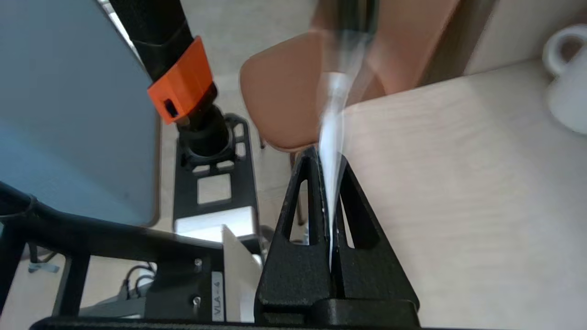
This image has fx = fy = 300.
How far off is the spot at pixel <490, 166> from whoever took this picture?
33.7 cm
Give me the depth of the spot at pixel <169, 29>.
34.8 cm
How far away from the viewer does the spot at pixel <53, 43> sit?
82.5 cm
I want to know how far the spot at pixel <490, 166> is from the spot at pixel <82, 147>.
100.5 cm
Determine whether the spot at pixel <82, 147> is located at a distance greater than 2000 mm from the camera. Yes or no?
no
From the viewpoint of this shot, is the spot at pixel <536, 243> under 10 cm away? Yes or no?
no
